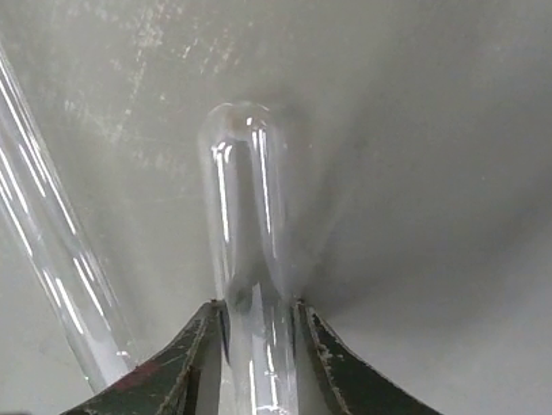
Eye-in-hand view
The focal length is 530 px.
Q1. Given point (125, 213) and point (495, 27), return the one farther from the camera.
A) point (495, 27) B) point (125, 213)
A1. B

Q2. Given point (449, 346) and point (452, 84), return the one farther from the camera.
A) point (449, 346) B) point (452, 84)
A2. A

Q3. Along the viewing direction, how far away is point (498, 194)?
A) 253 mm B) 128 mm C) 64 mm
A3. B

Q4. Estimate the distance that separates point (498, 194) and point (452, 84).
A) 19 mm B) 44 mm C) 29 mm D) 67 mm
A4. C

